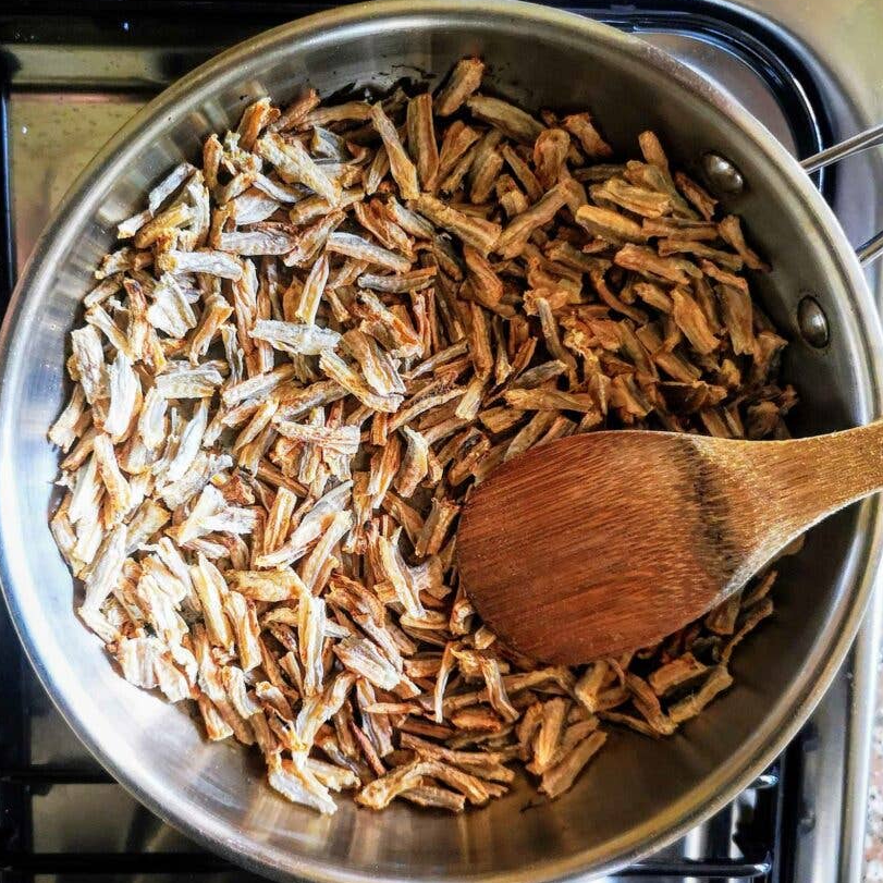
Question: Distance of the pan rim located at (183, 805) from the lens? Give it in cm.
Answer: 43.6 cm.

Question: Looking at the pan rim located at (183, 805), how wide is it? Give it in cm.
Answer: 26.4 cm.

